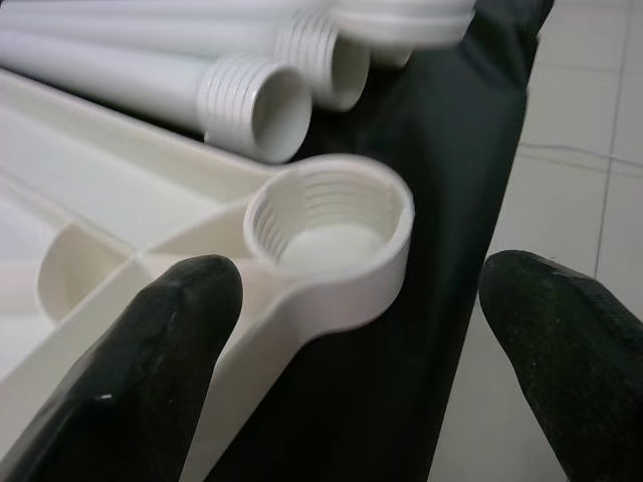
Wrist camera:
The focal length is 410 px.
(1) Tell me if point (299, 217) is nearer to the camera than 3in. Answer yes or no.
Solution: No
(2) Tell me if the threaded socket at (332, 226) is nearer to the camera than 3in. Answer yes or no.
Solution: No
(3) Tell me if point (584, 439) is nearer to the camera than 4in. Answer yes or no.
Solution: Yes
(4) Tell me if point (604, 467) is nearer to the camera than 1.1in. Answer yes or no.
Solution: No
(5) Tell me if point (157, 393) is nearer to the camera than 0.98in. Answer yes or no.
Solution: No
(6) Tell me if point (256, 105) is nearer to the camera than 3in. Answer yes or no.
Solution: No
